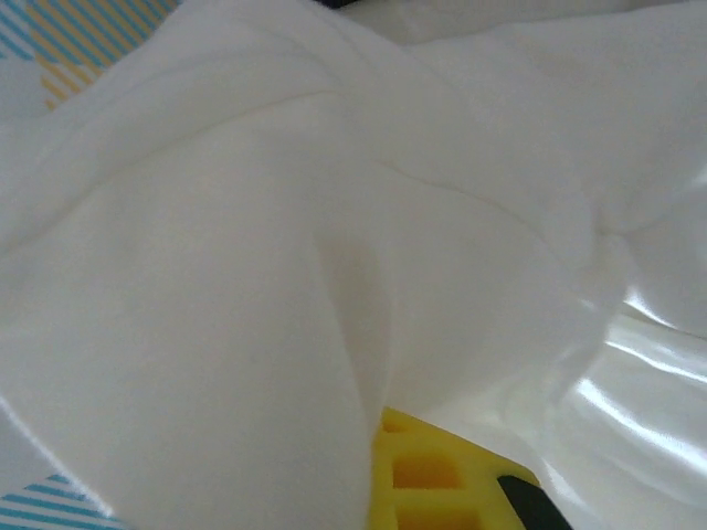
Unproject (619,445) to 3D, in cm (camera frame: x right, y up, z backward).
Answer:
(12.7, -8.4, -20.1)

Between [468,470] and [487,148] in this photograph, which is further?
[487,148]

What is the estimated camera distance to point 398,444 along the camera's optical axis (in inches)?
2.87

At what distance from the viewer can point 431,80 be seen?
0.728 feet

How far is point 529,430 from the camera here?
23.3cm

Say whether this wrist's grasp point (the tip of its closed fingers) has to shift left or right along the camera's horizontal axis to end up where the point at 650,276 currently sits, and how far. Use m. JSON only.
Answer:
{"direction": "right", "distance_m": 0.125}

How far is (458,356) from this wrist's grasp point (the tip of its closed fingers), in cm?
14.5

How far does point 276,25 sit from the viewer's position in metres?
0.215

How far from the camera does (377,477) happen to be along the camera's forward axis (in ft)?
0.208

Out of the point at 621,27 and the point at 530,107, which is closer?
the point at 621,27

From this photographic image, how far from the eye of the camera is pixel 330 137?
0.200 m

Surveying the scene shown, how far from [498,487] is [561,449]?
19.7 cm

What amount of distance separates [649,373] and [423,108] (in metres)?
0.160

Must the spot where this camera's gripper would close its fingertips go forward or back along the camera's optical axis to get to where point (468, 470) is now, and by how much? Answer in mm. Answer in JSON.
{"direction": "back", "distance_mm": 28}

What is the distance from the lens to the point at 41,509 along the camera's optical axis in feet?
0.932

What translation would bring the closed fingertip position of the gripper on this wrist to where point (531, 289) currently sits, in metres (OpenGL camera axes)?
(0.090, 0.024, -0.120)

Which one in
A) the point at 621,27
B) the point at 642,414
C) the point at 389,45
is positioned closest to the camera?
the point at 621,27

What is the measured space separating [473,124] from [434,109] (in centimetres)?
2.1

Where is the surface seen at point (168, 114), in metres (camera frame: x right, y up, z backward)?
(-0.082, 0.069, -0.197)

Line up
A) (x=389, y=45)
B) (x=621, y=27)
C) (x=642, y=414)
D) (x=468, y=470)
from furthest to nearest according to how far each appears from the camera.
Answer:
1. (x=389, y=45)
2. (x=642, y=414)
3. (x=621, y=27)
4. (x=468, y=470)

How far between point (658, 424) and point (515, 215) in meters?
0.110

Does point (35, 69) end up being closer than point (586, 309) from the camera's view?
No

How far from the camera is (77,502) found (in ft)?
0.978

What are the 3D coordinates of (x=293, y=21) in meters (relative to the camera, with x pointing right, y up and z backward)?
(-0.027, 0.124, -0.218)

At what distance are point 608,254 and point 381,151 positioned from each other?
11.4cm

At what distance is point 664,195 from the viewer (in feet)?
0.552

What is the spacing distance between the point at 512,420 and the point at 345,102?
0.191 m
